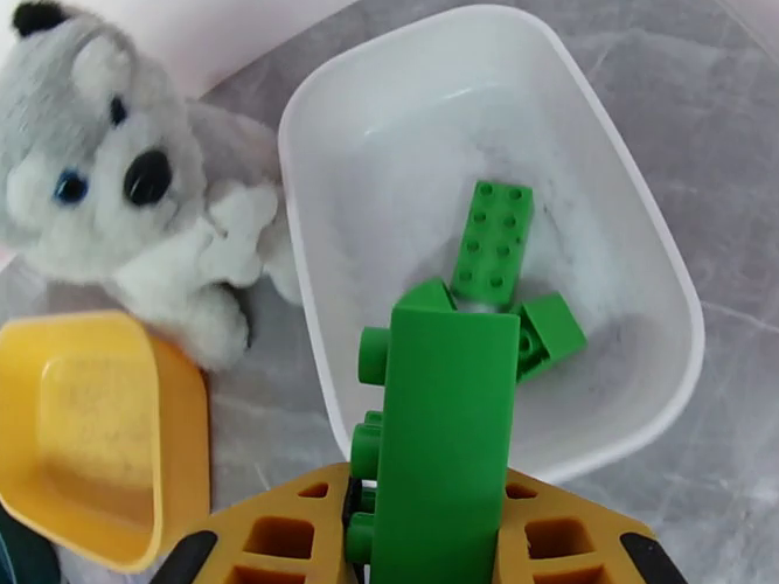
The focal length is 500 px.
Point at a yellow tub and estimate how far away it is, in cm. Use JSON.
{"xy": [98, 453], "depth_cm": 29.4}
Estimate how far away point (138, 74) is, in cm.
16.5
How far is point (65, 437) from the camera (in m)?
0.309
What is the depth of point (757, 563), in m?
0.166
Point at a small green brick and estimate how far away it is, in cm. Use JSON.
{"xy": [487, 271], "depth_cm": 24.8}
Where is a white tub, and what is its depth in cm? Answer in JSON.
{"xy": [471, 94], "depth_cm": 30.9}
